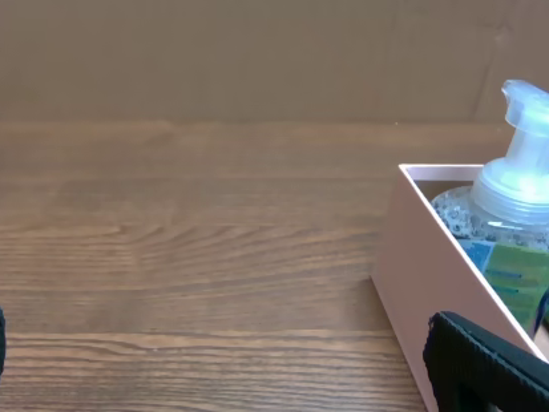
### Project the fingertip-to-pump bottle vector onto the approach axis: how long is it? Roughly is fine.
122 mm

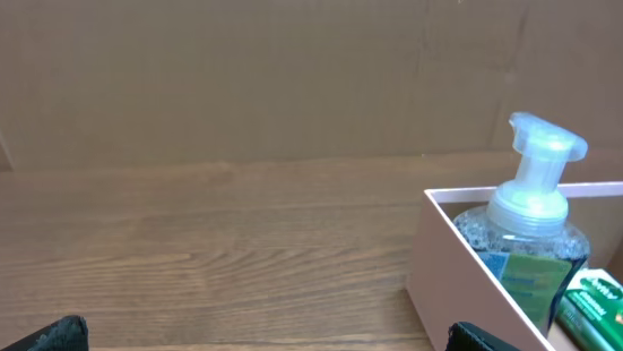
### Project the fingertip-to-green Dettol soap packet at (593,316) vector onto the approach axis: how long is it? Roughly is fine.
137 mm

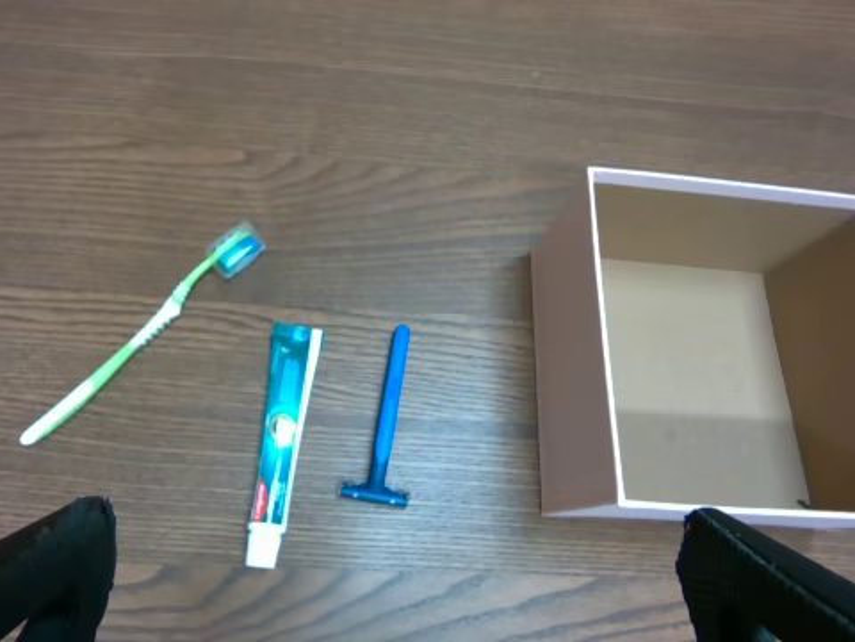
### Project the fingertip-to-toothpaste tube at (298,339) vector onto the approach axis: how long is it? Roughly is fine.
258 mm

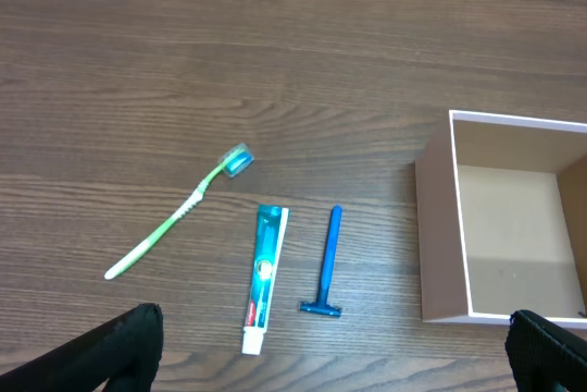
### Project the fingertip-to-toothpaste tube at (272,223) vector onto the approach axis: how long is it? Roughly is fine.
246 mm

